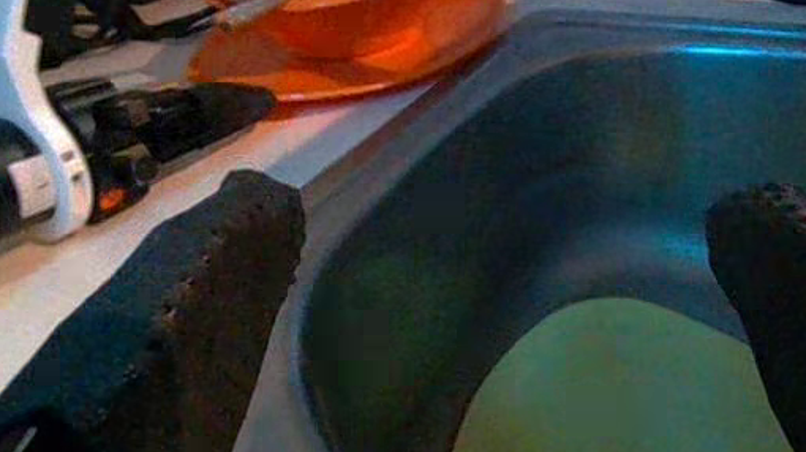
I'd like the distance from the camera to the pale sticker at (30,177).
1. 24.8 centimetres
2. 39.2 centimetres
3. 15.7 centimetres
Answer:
1
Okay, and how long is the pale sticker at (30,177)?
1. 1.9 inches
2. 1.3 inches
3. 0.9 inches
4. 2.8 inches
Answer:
3
